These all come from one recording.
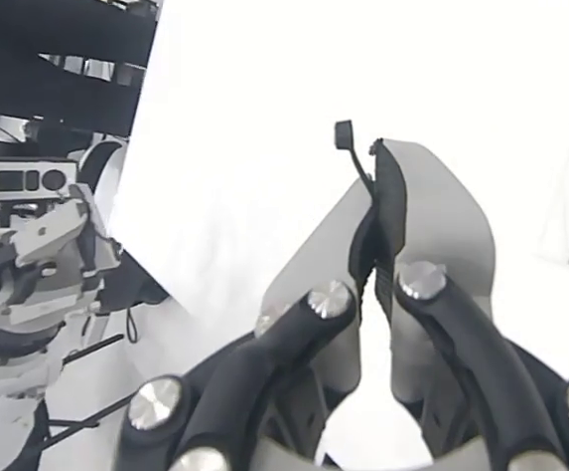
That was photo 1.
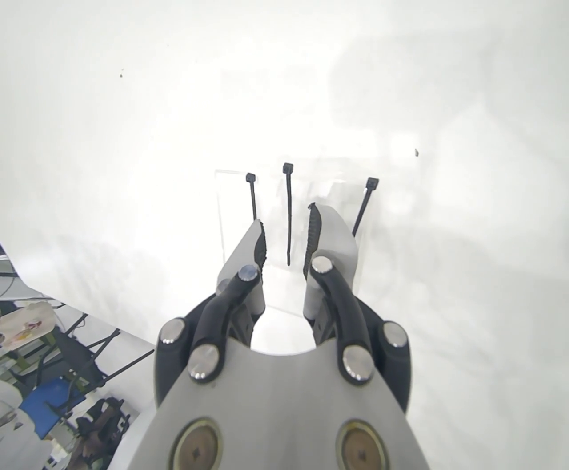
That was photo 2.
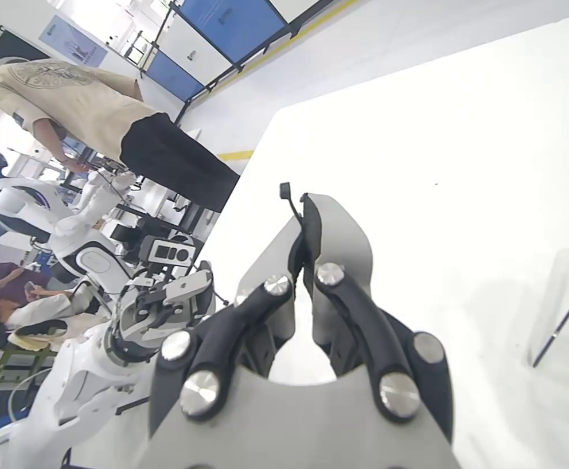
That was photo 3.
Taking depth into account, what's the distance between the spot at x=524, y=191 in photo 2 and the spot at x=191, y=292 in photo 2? ~29.6 centimetres
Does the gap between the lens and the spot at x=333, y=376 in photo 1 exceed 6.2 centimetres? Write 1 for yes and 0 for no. 1
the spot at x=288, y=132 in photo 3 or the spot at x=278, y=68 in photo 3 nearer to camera the spot at x=288, y=132 in photo 3
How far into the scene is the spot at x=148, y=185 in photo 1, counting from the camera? ~69.2 centimetres
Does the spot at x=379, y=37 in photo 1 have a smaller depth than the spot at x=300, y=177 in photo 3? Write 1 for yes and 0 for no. 1
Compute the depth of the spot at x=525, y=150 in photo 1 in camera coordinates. ~24.0 centimetres
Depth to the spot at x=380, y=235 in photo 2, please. ~14.1 centimetres
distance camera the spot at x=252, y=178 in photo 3 ~68.4 centimetres
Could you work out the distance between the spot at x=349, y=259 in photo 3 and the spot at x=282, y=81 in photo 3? ~254.0 centimetres
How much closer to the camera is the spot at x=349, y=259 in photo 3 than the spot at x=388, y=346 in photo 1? 22.2 centimetres
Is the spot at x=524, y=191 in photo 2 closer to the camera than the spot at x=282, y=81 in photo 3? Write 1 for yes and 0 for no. 1
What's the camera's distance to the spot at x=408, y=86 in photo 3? ~39.3 centimetres
